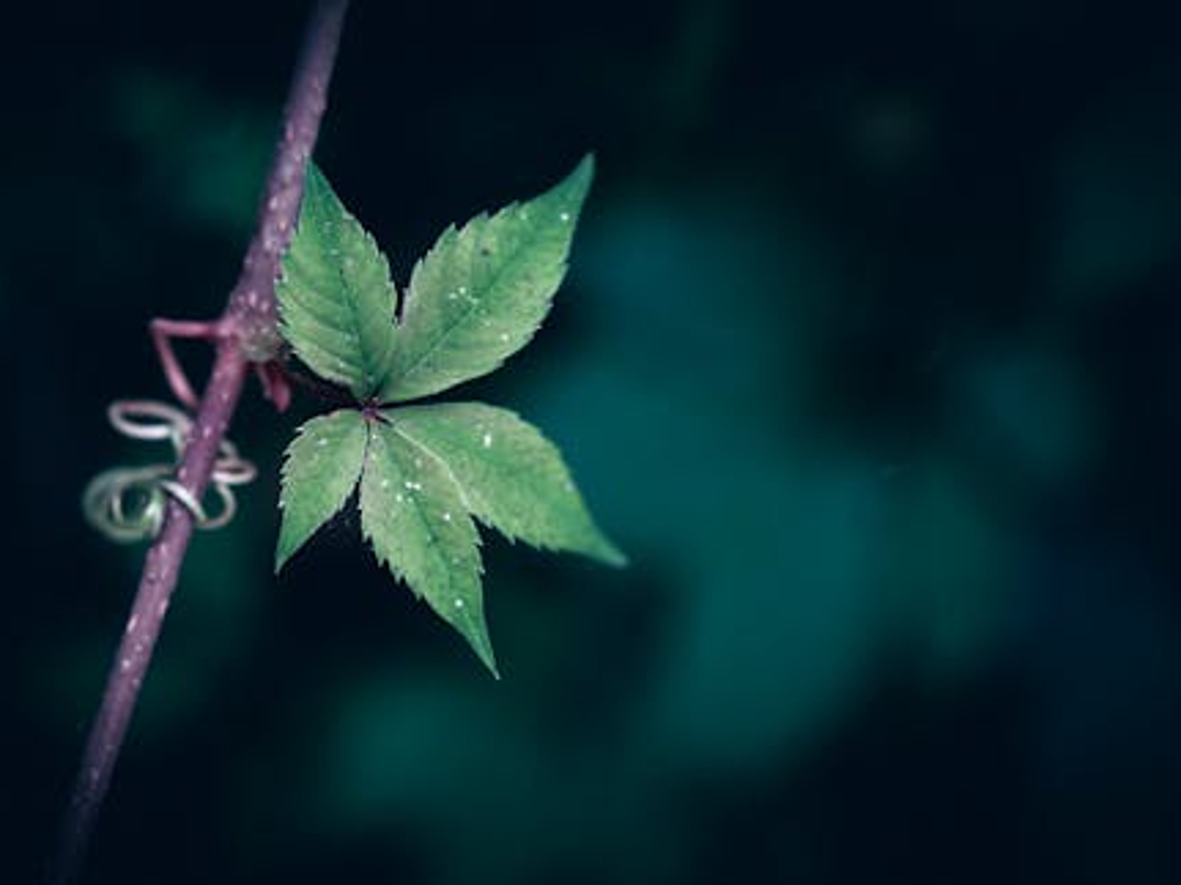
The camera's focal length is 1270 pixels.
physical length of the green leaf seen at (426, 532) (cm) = 3
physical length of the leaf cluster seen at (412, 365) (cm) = 6
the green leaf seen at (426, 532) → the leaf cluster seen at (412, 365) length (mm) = 21
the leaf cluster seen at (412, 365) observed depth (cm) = 16
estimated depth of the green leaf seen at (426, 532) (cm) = 15
